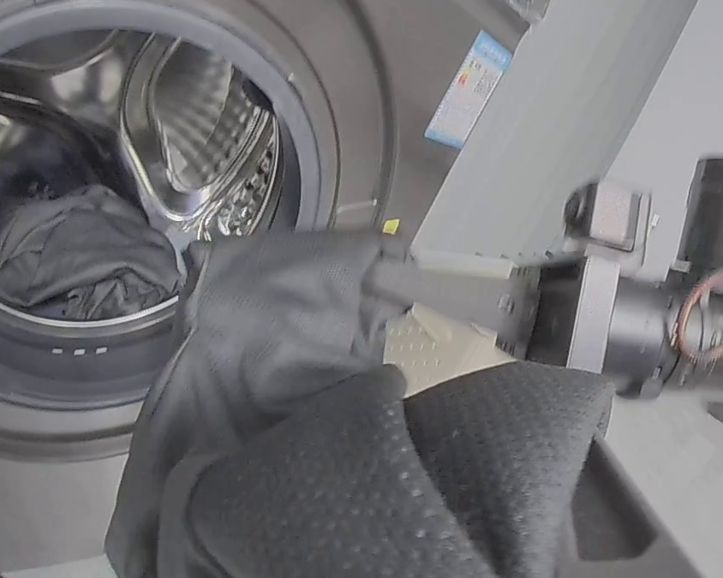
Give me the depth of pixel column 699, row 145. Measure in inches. 71.7 inches
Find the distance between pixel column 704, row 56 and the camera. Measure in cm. 170.0 centimeters
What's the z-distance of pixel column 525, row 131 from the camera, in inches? 58.3 inches
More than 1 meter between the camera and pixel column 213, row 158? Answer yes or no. No
